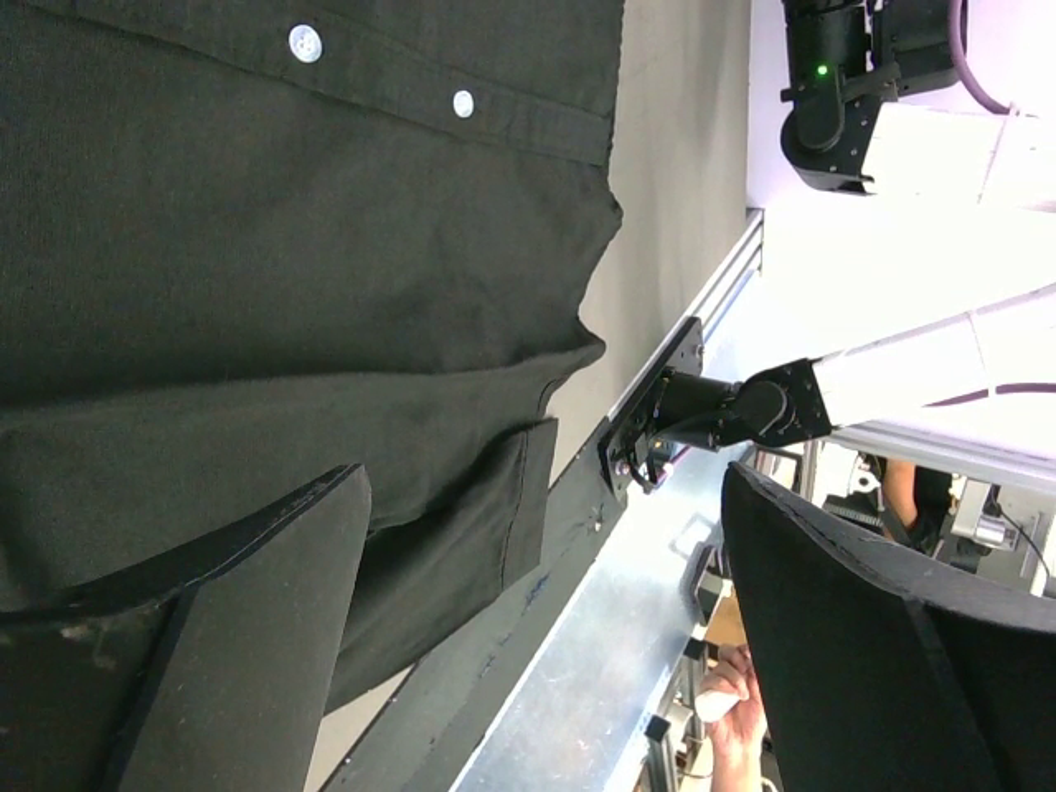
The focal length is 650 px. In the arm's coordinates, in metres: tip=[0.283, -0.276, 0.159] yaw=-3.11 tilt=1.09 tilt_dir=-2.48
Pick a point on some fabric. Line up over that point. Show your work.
Fabric: at (284, 271)
Going straight down, the gripper lands at: (240, 393)
Offset right in the picture: about 0.035 m
Offset up in the picture: about 0.035 m
Picture right, in the arm's axes = (cos(yaw), sin(yaw)) = (cos(-3.11), sin(-3.11)) = (-1.000, -0.032)
Picture up, in the arm's axes = (-sin(yaw), cos(yaw)) = (0.032, -1.000)
Move = offset right * picture right + offset up * picture up = 0.035 * (-1.000, -0.032) + 0.035 * (0.032, -1.000) = (-0.034, -0.036) m
New position = tip + move = (0.283, -0.276) + (-0.034, -0.036) = (0.249, -0.312) m
Distance to move = sqrt((-0.034)^2 + (-0.036)^2) = 0.050 m
Lined up already (within 0.02 m)? 0.050 >= 0.02, so no
